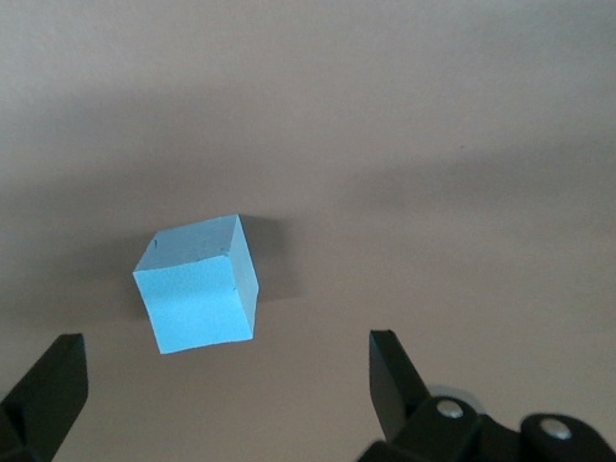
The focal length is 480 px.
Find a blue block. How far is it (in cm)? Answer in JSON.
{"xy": [199, 286], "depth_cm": 27.8}
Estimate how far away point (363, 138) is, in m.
0.309
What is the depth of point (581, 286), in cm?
32.9
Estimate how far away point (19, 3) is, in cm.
29.6
